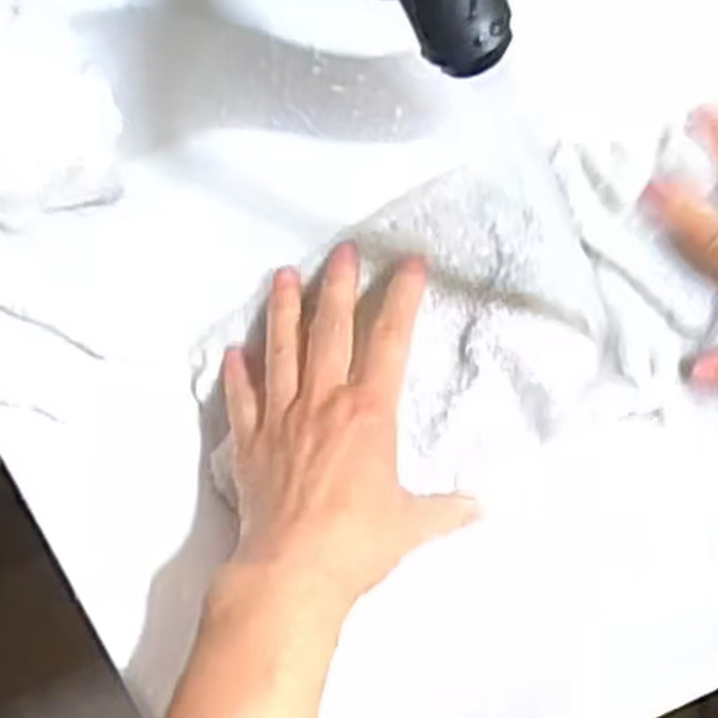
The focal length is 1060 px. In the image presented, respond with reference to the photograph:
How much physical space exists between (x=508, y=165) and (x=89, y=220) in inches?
8.08

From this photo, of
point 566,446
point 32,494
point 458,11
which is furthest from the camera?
point 566,446

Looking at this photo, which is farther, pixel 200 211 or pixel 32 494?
pixel 200 211

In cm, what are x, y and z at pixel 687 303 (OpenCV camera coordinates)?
(16.1, -2.7, 50.9)

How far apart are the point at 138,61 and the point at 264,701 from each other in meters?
0.290

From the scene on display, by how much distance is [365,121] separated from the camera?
0.507m

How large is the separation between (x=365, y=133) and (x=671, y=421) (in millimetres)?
203

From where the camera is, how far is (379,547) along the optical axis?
438mm

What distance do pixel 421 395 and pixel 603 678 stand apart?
0.548ft

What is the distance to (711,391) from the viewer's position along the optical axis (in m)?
0.497

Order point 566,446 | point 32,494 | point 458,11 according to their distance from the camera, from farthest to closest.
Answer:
point 566,446 > point 32,494 > point 458,11

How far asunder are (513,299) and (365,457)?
0.412 ft

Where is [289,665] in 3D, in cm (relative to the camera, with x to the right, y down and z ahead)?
(-2.5, 11.3, 38.5)

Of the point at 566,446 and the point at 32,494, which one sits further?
the point at 566,446

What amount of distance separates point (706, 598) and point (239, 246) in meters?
0.301

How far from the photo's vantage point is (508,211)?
527mm

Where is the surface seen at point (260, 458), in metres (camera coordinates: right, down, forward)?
(-0.042, 0.044, 0.469)

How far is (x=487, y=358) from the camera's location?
52.2 cm

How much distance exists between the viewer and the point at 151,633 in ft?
1.535

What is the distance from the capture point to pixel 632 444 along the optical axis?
1.683 ft

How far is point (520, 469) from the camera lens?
52.2 cm

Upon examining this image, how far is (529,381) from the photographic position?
523 mm
